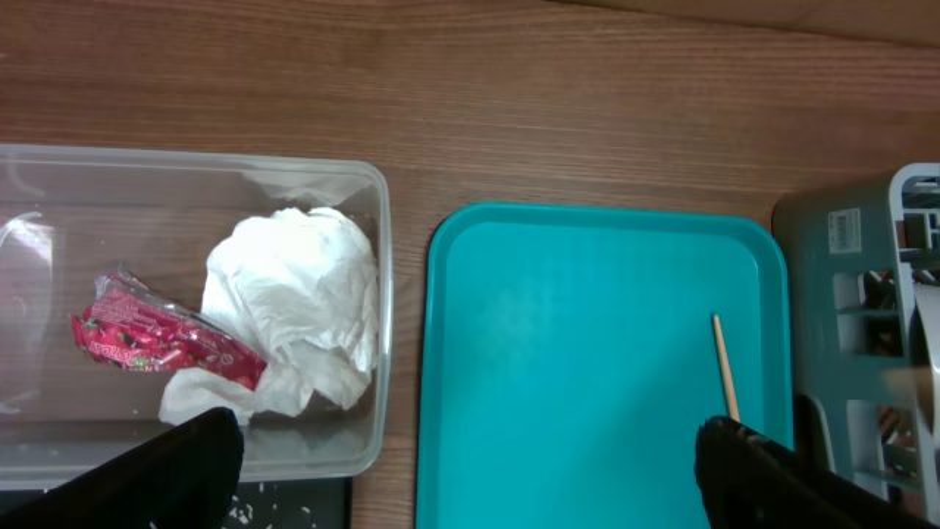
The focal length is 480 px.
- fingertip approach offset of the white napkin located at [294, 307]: 22.4 cm
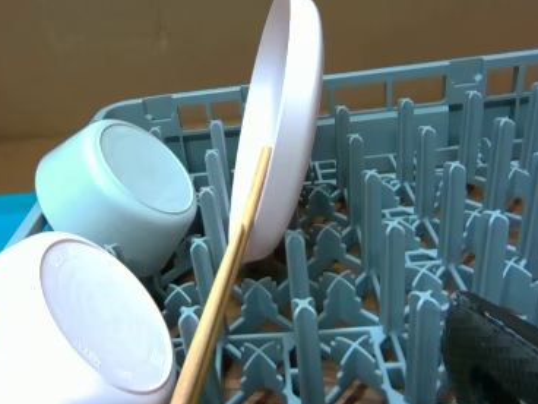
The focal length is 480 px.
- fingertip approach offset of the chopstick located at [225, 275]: 10.3 cm
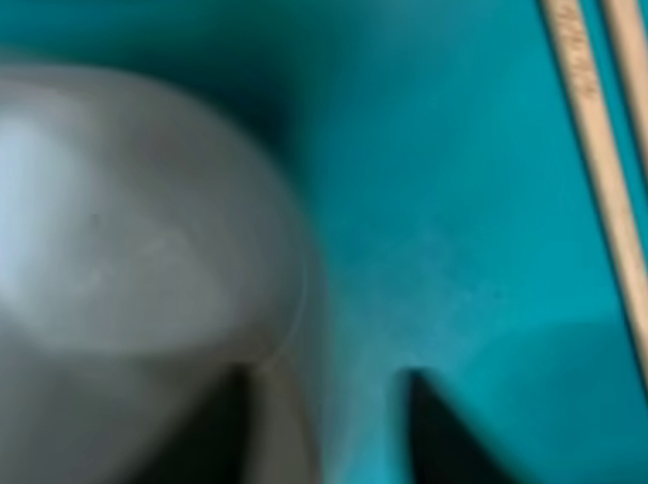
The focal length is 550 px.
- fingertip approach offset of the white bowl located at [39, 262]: 4.8 cm
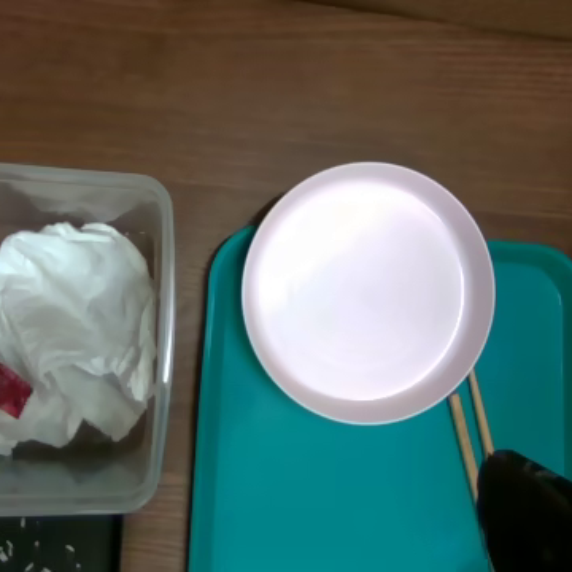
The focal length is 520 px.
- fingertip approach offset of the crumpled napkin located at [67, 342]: 22.2 cm
